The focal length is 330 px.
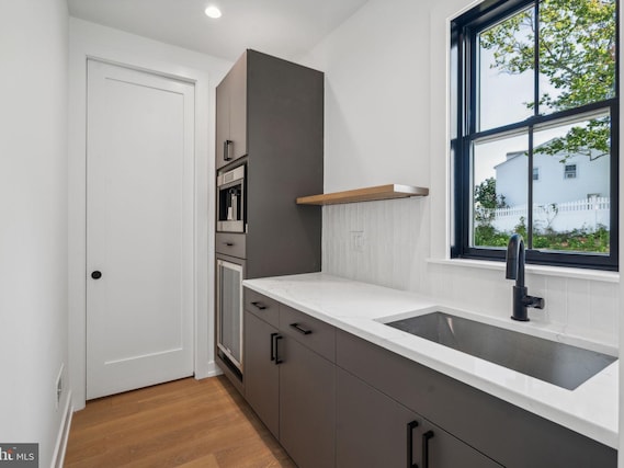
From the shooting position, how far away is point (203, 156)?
106 inches

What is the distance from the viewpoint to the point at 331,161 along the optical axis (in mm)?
2419

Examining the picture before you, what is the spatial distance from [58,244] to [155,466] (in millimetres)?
1285

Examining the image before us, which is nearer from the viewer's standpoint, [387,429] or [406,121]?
[387,429]

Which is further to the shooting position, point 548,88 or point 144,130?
point 144,130

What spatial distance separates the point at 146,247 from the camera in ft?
8.32

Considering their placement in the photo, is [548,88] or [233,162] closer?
[548,88]

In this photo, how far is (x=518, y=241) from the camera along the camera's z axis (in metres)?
1.22

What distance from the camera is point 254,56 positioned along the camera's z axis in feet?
7.10

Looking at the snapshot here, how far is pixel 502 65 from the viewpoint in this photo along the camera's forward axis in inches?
61.3

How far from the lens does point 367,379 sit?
115cm

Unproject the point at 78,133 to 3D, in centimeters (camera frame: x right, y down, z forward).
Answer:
(-158, -68, 227)

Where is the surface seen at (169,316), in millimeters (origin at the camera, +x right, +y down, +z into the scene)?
(-1117, 644, 2625)

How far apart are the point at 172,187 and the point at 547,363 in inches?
99.7

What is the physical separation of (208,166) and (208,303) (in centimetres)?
111

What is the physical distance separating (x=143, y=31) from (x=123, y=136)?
764mm

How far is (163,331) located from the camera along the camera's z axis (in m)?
2.60

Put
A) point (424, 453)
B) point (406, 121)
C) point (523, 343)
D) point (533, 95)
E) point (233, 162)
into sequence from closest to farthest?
point (424, 453) < point (523, 343) < point (533, 95) < point (406, 121) < point (233, 162)

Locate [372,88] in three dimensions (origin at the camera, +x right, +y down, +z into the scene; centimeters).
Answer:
(38, -91, 208)

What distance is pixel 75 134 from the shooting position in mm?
2260

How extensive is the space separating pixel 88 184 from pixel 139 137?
1.62 ft

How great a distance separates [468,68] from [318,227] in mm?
1348

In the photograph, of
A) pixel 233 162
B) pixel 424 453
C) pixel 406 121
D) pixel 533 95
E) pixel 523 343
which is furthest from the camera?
pixel 233 162
